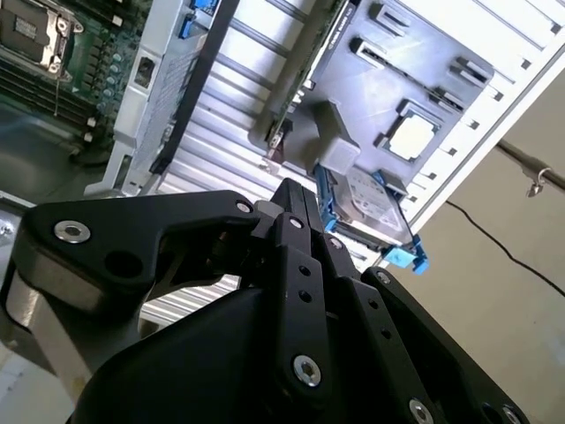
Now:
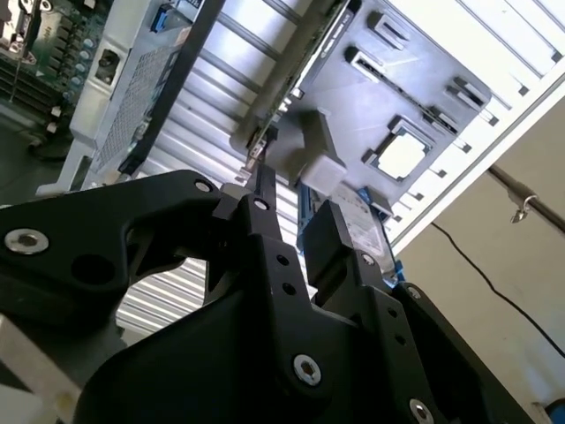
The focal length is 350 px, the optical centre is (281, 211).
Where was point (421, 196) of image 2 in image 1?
[434, 175]
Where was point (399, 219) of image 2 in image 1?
[414, 199]
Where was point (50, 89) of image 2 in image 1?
[85, 103]
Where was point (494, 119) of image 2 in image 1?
[499, 94]
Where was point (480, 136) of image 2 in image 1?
[487, 112]
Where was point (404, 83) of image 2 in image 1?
[409, 67]
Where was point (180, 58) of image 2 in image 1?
[199, 64]
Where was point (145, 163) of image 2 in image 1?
[171, 164]
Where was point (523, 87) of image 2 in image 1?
[525, 60]
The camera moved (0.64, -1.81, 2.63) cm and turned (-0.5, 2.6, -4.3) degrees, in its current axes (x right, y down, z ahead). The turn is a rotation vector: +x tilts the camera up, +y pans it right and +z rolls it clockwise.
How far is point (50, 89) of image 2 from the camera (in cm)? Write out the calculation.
In image 1: (85, 103)
Lens distortion: small
Corrected for the turn = (85, 103) rotated by (0.5, -2.6, 4.3) degrees = (72, 81)
Parallax in x = 72 − 50 = 22 px
Pixels from centre = 72 − 281 = -209 px
Depth = (focal length × move right − pixels from centre × move ahead) / parallax = (350 × 0.64 − (-209) × 2.63) / 22 = (224 − (-549.67)) / 22 = 773.67 / 22 = 35.2 cm
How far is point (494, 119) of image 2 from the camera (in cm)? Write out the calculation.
In image 1: (499, 94)
Lens distortion: small
Corrected for the turn = (499, 94) rotated by (0.5, -2.6, 4.3) degrees = (486, 110)
Parallax in y = 110 − 119 = -9 px, too small to triangulate
Depth by eye ≈ 39.4 cm
